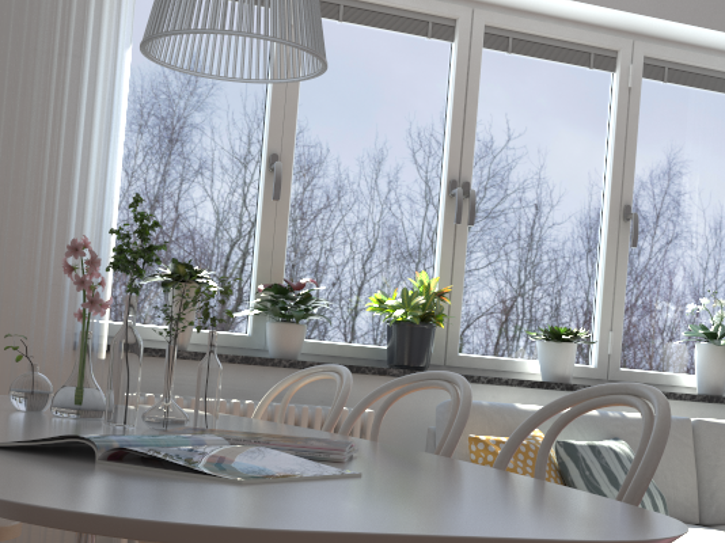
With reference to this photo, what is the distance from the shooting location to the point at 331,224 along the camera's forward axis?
4722 mm

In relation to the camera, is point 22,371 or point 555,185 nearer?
point 22,371

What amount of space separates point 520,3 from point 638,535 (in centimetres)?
409

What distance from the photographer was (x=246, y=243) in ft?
15.0

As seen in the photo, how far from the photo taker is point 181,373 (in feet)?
13.8

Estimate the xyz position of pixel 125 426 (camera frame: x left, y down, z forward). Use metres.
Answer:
(0.42, 0.27, 2.09)

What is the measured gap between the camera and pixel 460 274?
487 cm

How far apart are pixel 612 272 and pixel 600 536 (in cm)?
417

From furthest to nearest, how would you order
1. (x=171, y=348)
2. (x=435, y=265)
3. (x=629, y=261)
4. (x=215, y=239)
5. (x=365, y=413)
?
(x=629, y=261) → (x=435, y=265) → (x=215, y=239) → (x=365, y=413) → (x=171, y=348)

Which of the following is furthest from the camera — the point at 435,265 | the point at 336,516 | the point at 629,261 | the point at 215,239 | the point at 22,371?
the point at 629,261

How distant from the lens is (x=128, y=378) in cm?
210

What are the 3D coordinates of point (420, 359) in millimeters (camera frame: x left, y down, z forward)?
(-217, 332, 4549)

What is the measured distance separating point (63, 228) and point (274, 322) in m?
0.85

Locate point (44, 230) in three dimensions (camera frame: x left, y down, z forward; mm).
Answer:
(1057, -137, 3977)

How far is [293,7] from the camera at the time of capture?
5.93 feet

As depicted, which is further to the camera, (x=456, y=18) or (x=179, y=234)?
(x=456, y=18)

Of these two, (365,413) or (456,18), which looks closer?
(365,413)

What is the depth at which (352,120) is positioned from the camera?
15.7ft

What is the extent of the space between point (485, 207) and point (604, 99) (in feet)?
2.42

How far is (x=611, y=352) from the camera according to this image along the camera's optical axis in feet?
16.7

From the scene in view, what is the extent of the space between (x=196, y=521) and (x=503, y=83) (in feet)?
14.0

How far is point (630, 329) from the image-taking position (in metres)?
5.20

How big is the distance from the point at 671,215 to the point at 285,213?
178 centimetres
